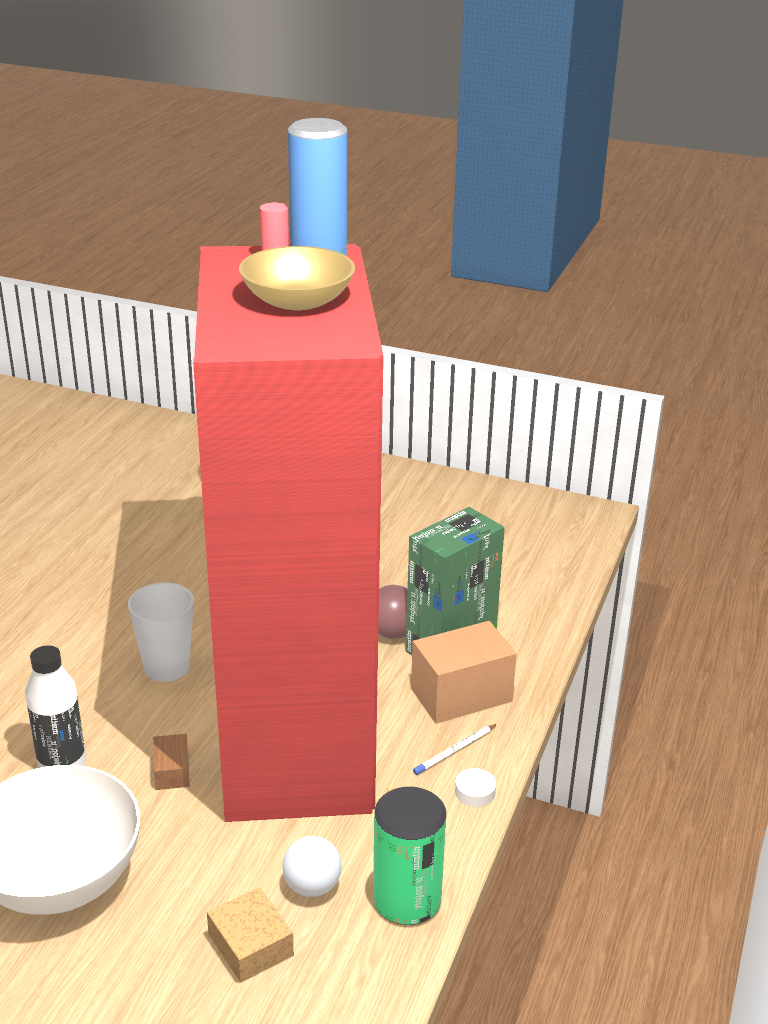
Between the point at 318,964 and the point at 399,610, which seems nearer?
the point at 318,964

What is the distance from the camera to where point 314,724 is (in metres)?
1.279

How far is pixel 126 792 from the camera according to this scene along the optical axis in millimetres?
1281

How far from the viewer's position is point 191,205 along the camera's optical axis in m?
4.693

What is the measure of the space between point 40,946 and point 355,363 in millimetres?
615

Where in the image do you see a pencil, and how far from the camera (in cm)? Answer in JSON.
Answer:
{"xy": [452, 749], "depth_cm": 142.5}

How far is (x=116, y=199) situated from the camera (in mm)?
4733

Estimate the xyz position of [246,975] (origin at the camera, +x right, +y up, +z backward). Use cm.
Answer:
(-12.4, -41.7, -117.3)

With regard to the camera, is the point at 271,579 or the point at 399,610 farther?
the point at 399,610

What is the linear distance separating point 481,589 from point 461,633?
6.5 centimetres

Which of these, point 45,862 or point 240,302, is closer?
point 240,302

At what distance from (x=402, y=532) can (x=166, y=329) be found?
1.712ft

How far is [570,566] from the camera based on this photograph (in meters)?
1.736

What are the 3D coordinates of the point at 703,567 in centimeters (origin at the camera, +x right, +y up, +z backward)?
(69.2, -12.0, -282.3)

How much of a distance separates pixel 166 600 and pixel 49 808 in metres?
0.304

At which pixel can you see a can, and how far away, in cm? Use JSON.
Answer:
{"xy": [408, 855], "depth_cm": 117.7}

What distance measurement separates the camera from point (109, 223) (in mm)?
4526

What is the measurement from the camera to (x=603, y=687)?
2056 mm

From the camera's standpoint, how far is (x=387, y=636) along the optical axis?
5.163 feet
